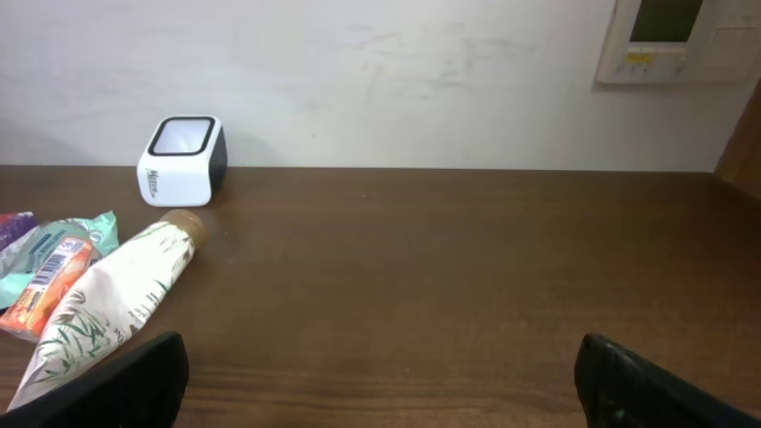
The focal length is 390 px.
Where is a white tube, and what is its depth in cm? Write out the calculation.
Location: (113, 296)
Edge pixels: (73, 286), (130, 338)
Size in pixels = √((130 - 73)² + (338 - 286)²) = 77 px
Physical size ≈ 5.5 cm
Distance from the camera = focal length · physical size / size in pixels = 390 · 5.5 / 77 = 27.9 cm
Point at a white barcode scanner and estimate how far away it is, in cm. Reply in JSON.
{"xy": [182, 159], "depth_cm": 48.9}
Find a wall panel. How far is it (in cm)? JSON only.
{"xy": [678, 43], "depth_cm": 54.8}
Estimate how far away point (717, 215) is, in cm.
52.4
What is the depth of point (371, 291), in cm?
37.0
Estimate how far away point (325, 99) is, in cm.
59.1
